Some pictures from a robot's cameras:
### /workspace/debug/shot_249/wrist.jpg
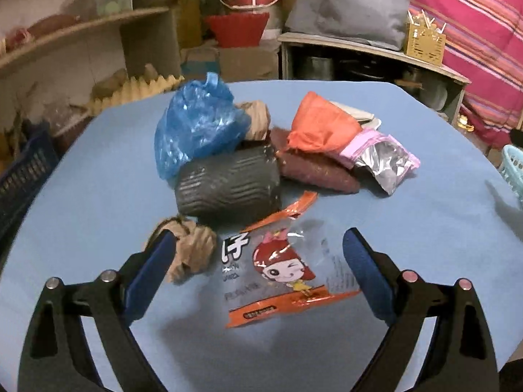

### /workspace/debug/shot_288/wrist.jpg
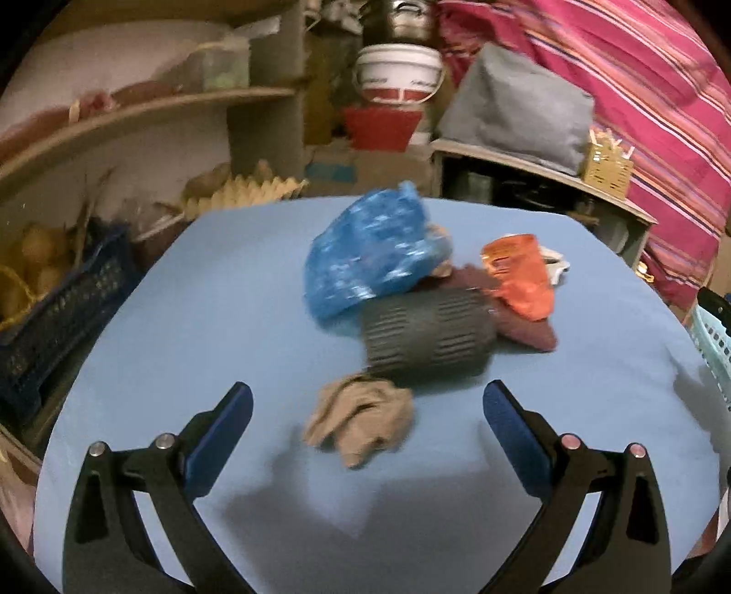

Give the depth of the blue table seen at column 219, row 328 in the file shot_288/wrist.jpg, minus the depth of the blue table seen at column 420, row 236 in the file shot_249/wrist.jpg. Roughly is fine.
0.05 m
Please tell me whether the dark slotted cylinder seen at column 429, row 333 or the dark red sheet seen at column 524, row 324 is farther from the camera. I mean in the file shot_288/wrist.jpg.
the dark red sheet
